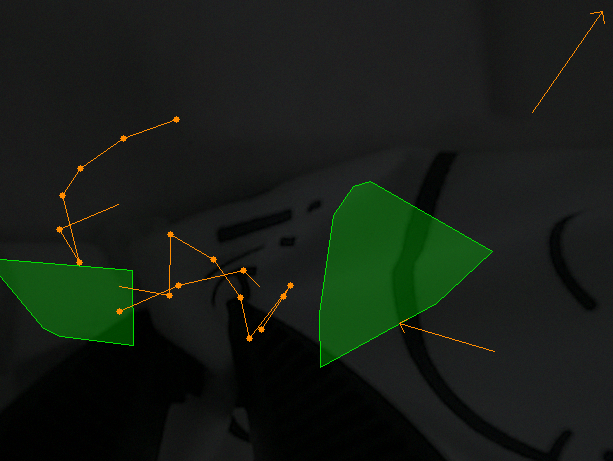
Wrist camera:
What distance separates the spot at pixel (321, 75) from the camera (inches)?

5.5

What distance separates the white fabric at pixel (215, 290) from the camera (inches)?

5.3

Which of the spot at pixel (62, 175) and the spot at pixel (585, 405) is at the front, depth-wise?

spot at pixel (62, 175)

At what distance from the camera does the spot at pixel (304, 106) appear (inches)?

5.6

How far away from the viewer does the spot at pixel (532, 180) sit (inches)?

5.8

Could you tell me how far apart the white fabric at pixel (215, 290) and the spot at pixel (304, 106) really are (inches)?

1.6

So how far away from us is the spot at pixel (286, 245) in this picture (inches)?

5.5

